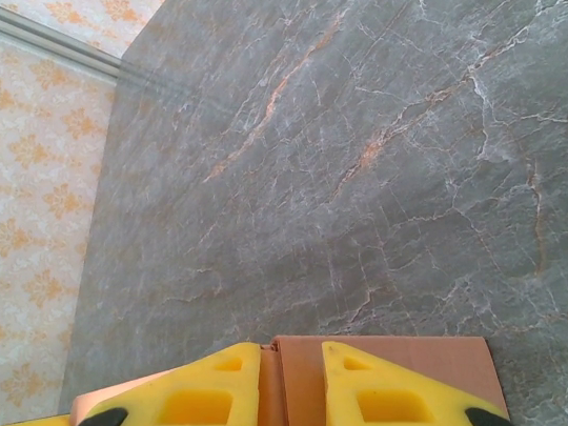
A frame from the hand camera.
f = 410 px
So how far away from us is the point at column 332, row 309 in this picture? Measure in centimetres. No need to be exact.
22
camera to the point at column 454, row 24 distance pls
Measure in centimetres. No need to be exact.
19
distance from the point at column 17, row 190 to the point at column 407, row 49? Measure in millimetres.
649
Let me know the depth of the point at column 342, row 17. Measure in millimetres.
259
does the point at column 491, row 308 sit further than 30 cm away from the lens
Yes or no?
no
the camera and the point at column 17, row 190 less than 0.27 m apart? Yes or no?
no
